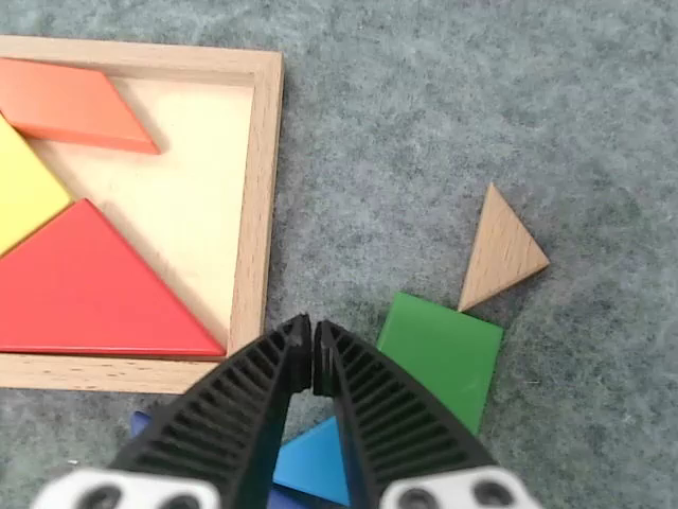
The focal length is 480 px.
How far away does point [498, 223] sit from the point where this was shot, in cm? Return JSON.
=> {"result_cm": 16.3}
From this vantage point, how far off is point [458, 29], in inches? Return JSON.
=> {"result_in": 7.6}
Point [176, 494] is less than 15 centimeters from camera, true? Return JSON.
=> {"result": true}
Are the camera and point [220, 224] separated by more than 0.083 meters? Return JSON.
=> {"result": true}
